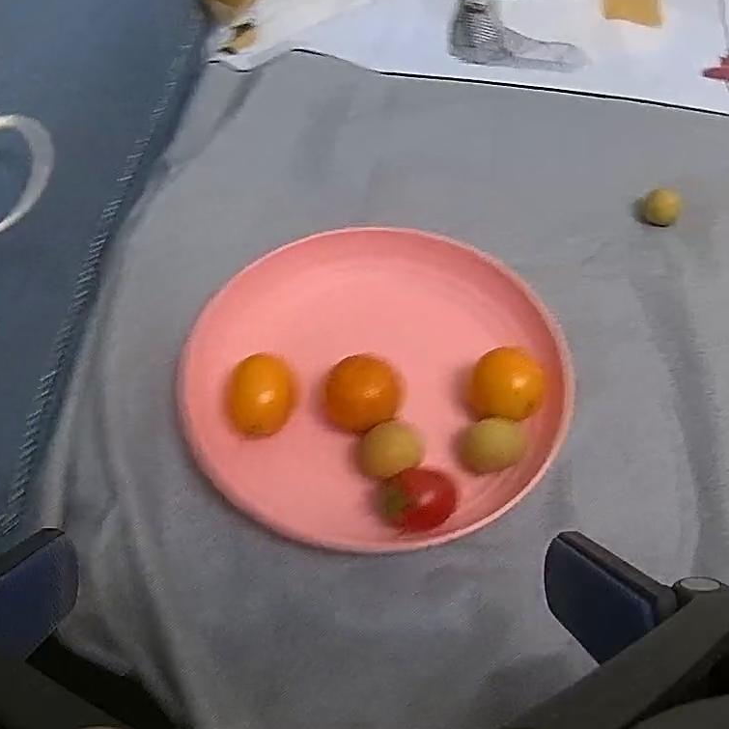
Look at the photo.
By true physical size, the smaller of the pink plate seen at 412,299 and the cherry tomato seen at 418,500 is the cherry tomato.
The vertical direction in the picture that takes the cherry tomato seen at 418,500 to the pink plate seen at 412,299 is up.
